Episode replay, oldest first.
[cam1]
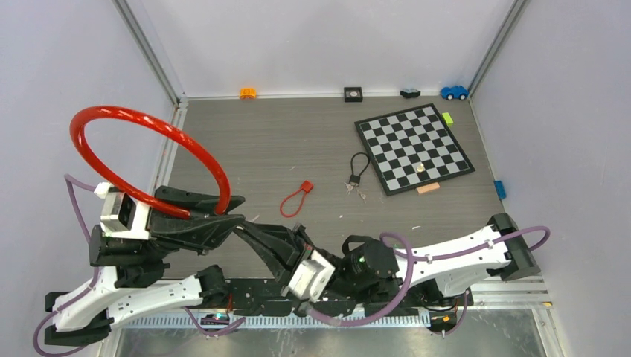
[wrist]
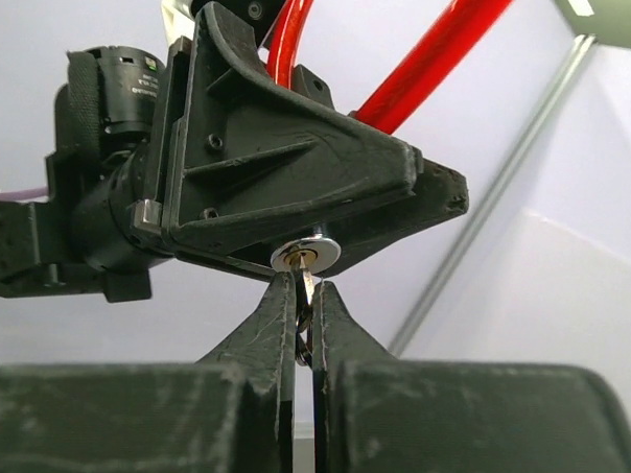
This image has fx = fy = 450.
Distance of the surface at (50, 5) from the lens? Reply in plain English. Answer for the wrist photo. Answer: As far as I can tell, the surface at (50, 5) is 45.2 centimetres from the camera.
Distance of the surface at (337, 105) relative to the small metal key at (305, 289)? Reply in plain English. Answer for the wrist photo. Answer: The real-world distance between the small metal key at (305, 289) and the surface at (337, 105) is approximately 58.3 centimetres.
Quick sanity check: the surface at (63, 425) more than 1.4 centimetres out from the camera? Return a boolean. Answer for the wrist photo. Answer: True
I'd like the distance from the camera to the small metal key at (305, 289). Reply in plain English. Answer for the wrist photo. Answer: The estimated depth of the small metal key at (305, 289) from the camera is 13.0 centimetres.
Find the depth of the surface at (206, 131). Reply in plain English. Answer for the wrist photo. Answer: Along the camera's viewing axis, the surface at (206, 131) is 16.2 centimetres out.
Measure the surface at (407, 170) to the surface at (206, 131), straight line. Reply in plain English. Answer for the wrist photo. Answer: The Euclidean distance from the surface at (407, 170) to the surface at (206, 131) measures 8.0 centimetres.
